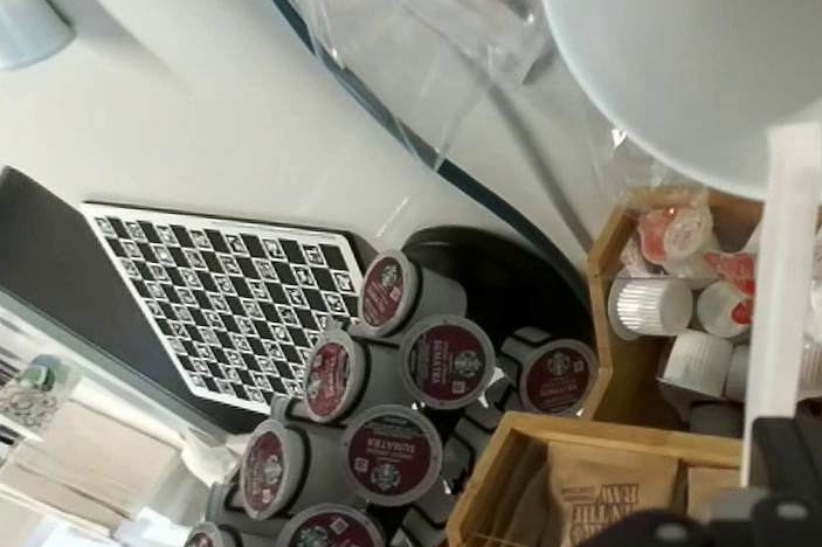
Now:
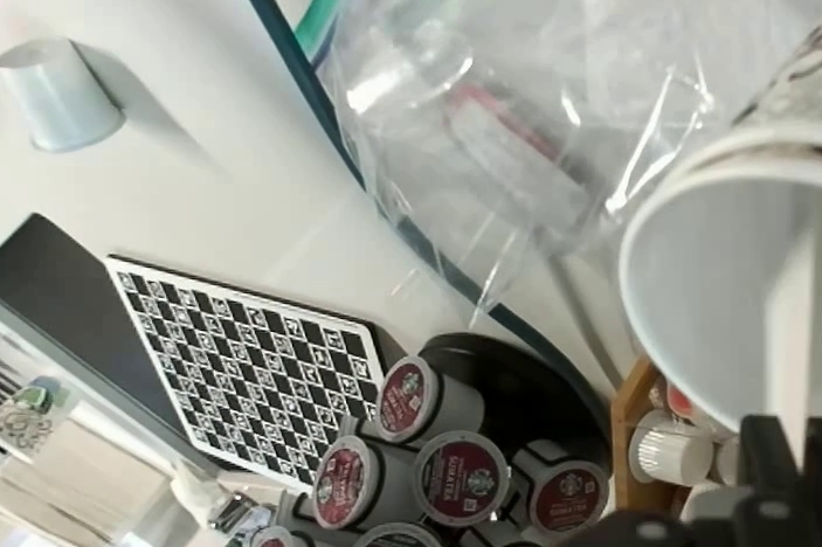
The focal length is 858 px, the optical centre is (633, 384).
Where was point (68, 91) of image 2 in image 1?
[13, 5]
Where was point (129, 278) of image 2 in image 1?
[107, 222]
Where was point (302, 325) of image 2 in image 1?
[281, 245]
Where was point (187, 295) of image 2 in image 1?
[166, 231]
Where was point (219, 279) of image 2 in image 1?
[194, 210]
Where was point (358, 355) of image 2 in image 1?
[339, 269]
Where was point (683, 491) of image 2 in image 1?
[667, 345]
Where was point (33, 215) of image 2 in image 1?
[5, 169]
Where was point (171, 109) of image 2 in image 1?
[119, 15]
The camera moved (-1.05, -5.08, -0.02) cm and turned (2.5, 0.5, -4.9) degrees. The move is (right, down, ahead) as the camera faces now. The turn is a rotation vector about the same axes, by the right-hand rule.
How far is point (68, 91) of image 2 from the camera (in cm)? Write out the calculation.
Match in image 1: (13, 5)
Lens distortion: small
With the camera's turn undone = (13, 5) rotated by (-2.5, -0.5, 4.9) degrees = (46, -4)
Parallax in y = -4 - 91 = -95 px
Pixels from centre = -4 - 384 = -388 px
Depth = (focal length * move down - pixels from centre * move ahead) / parallax = (858 * (-5.08) - (-388) * (-0.02)) / (-95) = (-4358.64 - 7.76) / (-95) = -4366.4 / (-95) = 46.0 cm
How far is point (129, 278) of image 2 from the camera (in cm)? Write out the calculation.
Match in image 1: (107, 222)
Lens distortion: small
With the camera's turn undone = (107, 222) rotated by (-2.5, -0.5, 4.9) degrees = (115, 215)
Parallax in y = 215 - 278 = -63 px
Pixels from centre = 215 - 384 = -169 px
Depth = (focal length * move down - pixels from centre * move ahead) / parallax = (858 * (-5.08) - (-169) * (-0.02)) / (-63) = (-4358.64 - 3.38) / (-63) = -4362.02 / (-63) = 69.2 cm
